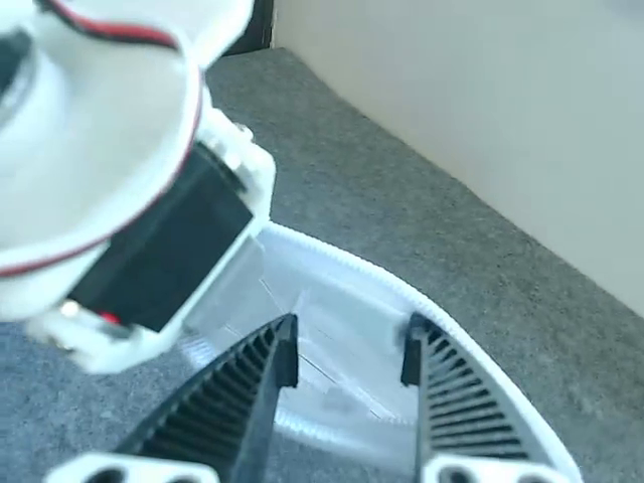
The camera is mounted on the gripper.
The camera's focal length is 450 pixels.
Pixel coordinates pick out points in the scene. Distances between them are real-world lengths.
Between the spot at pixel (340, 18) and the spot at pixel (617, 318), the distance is 0.445 metres.
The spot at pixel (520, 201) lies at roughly 0.461 metres from the camera.
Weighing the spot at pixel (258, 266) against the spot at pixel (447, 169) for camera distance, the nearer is the spot at pixel (258, 266).
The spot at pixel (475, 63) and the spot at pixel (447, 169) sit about 0.116 metres from each other.
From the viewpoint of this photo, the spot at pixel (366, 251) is 0.397 metres away.
